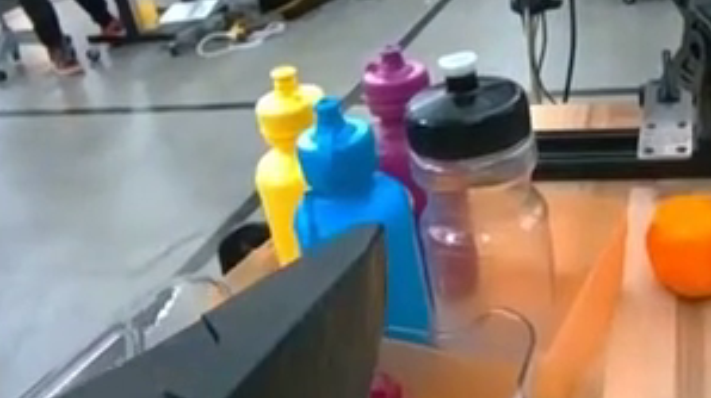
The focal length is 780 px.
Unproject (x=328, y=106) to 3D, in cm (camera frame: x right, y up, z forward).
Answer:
(-1.4, 5.5, 46.0)

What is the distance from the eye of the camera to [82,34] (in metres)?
4.645

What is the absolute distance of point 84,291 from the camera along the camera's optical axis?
246.9 centimetres

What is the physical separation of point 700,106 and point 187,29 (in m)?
4.090

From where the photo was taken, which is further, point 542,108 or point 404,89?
point 542,108

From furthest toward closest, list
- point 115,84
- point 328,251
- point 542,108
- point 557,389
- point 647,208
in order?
point 115,84 → point 542,108 → point 647,208 → point 557,389 → point 328,251

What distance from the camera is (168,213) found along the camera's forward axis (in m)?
2.782

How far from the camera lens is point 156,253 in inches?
101.28

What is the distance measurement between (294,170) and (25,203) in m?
2.817

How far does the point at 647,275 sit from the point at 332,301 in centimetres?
52.7

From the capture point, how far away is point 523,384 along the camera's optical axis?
36.1 cm

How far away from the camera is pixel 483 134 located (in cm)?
38.4

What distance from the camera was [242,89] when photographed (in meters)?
3.722

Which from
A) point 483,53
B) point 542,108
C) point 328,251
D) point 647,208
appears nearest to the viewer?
point 328,251

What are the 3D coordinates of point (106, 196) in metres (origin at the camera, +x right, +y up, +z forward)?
(-0.867, 0.020, 3.004)

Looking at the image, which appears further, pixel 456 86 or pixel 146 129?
pixel 146 129

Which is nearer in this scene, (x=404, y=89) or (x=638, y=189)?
(x=404, y=89)

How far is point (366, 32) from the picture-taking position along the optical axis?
163.72 inches

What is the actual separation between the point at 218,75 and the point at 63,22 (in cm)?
124.8

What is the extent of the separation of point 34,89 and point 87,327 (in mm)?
2412

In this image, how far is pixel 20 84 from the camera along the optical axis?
4.475m

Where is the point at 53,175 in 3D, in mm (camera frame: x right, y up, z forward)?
(-1143, 106, 3287)

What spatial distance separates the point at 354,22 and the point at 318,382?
4.366 m
